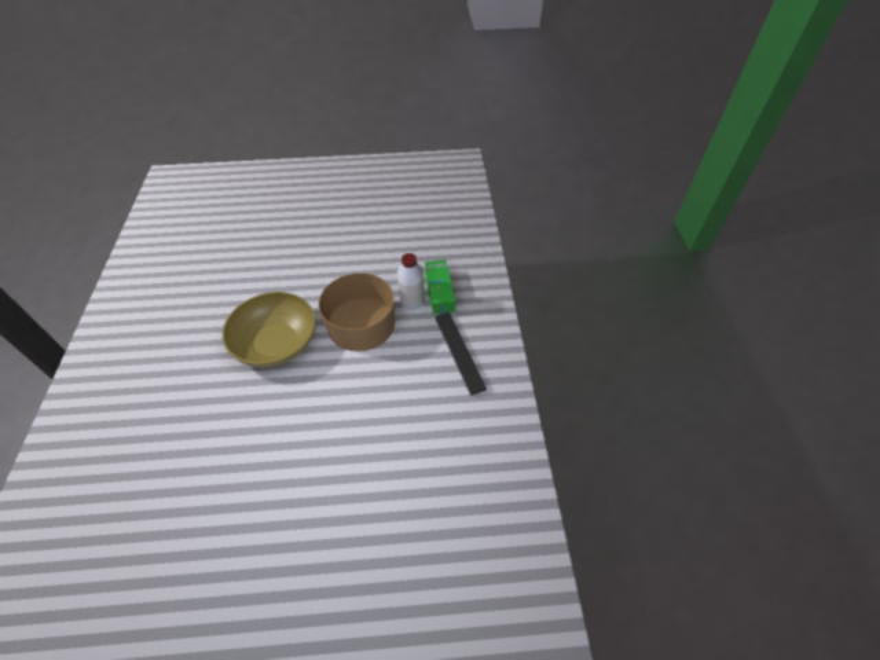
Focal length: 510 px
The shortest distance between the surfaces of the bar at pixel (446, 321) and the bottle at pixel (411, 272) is 5 cm.
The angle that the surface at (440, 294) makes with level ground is 2°.
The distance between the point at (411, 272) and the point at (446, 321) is 12 cm.
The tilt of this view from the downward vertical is 38°.
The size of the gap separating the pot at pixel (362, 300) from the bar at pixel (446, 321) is 8 cm.
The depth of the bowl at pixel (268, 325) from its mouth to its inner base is 4 cm.
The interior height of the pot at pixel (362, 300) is 7 cm.
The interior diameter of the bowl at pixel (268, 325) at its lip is 17 cm.
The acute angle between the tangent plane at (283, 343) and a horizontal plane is 1°.
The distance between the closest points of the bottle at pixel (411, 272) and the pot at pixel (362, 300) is 2 cm.
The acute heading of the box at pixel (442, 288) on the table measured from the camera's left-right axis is 81°.
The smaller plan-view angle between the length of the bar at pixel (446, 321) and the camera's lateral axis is 70°.
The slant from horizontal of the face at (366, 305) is 1°.
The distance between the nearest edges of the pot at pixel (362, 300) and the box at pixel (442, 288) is 8 cm.
